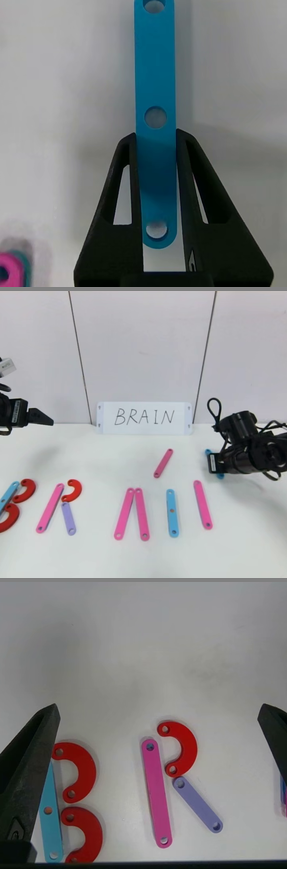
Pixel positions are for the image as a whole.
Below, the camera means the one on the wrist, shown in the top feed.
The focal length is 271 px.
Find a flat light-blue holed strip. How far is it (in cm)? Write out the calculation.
Pixel: (155, 83)
Edge pixels: (135, 124), (175, 124)
Size in pixels = 175 - 135 = 40 px
Real size: about 1.8 cm
Depth = focal length * real size / size in pixels = 271 * 1.8 / 40 = 12.2 cm
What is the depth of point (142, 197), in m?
0.12
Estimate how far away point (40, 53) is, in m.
0.13
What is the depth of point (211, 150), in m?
0.13
